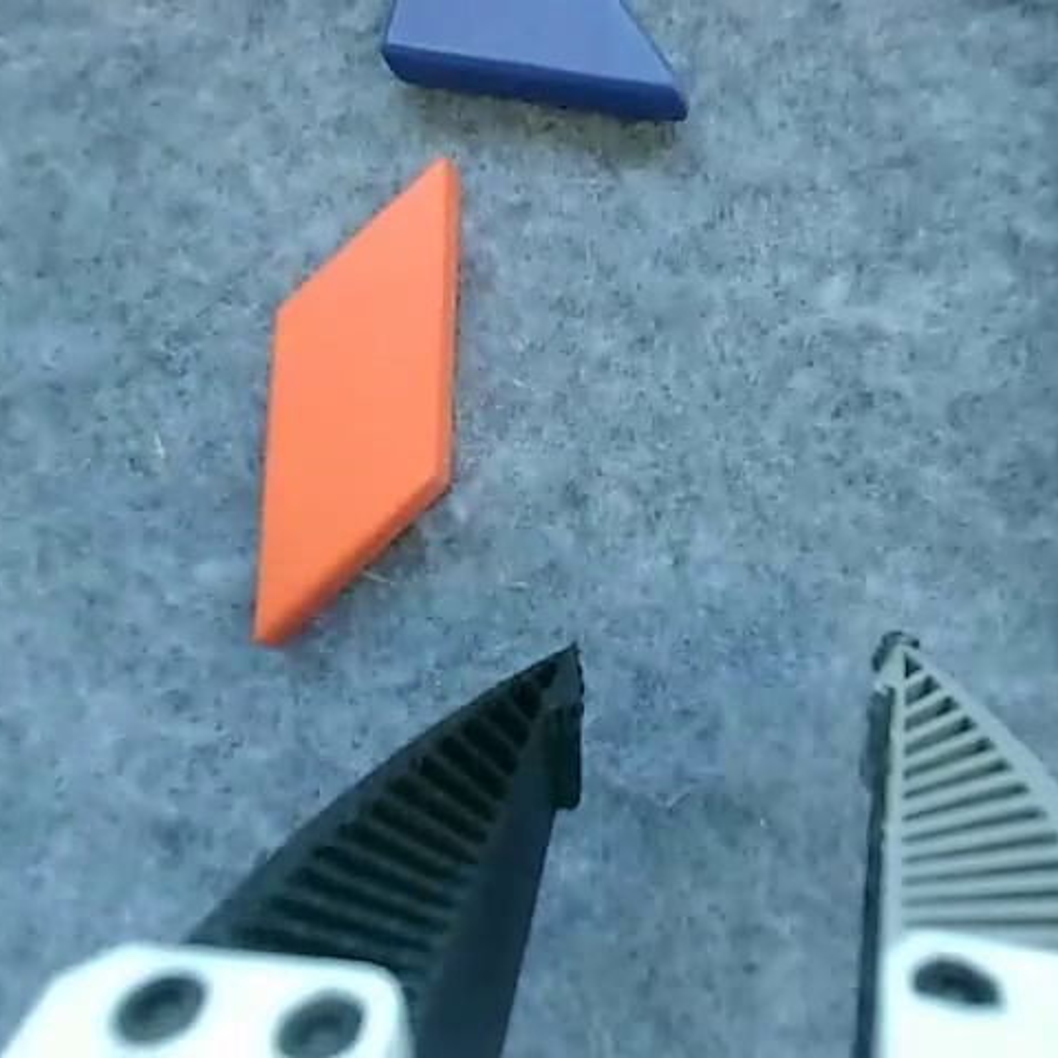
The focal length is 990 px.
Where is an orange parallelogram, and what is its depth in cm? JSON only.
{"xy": [360, 397], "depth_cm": 14.0}
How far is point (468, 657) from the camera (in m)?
0.141
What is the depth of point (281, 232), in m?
0.155
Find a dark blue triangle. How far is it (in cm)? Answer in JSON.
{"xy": [536, 49], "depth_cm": 14.4}
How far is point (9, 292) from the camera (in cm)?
15.9
